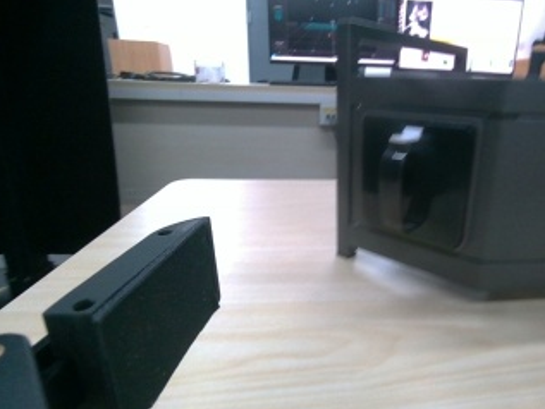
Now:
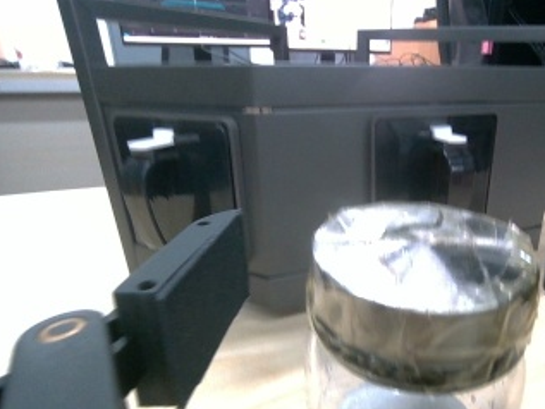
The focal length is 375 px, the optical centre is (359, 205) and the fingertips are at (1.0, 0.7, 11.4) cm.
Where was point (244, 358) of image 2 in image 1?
[456, 328]
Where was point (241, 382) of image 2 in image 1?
[459, 346]
